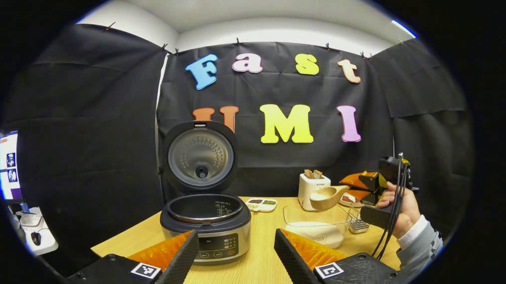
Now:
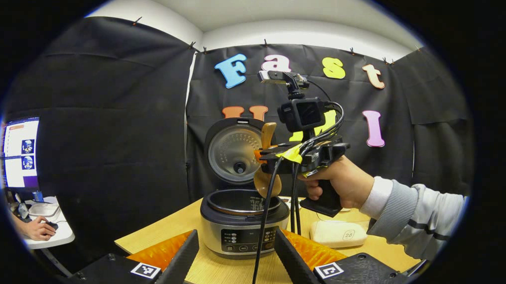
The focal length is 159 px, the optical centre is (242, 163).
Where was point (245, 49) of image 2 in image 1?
[217, 49]
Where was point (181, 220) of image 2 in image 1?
[151, 226]
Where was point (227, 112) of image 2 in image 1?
[197, 114]
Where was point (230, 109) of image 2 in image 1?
[201, 110]
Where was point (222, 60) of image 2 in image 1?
[193, 62]
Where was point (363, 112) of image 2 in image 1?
[338, 107]
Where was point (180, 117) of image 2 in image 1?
[150, 121]
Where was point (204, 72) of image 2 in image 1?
[175, 74]
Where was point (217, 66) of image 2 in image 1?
[188, 68]
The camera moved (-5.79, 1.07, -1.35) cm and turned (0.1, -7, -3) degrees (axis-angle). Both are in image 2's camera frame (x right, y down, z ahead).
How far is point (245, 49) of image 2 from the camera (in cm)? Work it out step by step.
Same point in image 1: (217, 49)
Lens distortion: too large to triangulate
Estimated depth ≈ 98.3 cm
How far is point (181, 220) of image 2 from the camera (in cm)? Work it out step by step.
Same point in image 1: (151, 226)
Lens distortion: too large to triangulate
Estimated depth ≈ 51.7 cm
